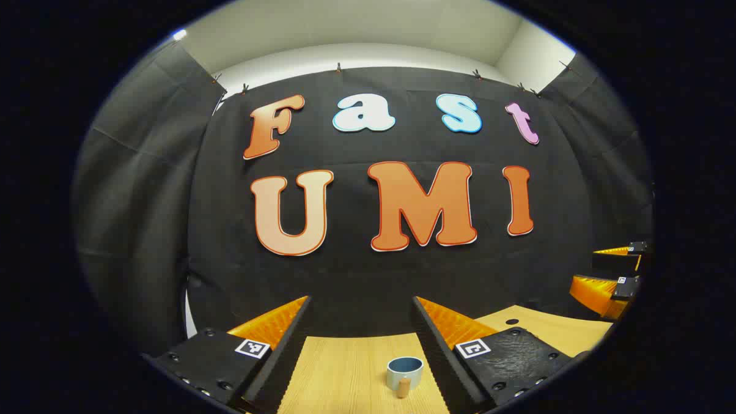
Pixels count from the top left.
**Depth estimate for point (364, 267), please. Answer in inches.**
About 22.0 inches

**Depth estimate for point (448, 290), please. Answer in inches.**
About 22.0 inches

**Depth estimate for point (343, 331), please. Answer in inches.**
About 21.0 inches

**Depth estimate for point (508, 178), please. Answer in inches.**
About 22.1 inches

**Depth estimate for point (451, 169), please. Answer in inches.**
About 23.4 inches

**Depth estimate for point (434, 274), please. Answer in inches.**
About 22.0 inches

